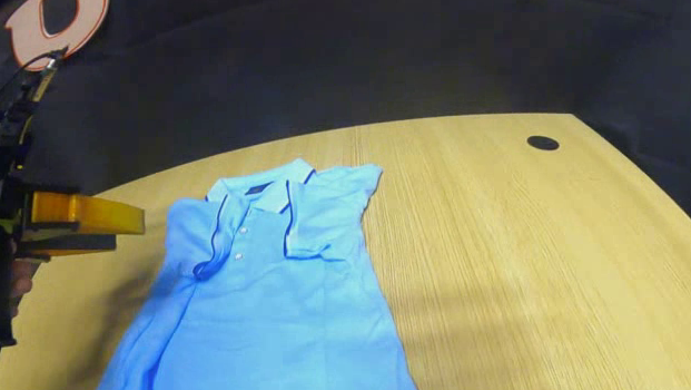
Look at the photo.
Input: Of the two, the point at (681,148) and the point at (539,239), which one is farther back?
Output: point at (681,148)
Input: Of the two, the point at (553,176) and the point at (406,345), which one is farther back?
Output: point at (553,176)
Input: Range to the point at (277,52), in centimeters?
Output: 52.2
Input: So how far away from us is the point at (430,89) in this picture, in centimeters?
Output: 58.0
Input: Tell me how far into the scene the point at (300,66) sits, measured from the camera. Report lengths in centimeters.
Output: 54.3
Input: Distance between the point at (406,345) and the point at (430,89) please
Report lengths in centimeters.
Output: 48.9
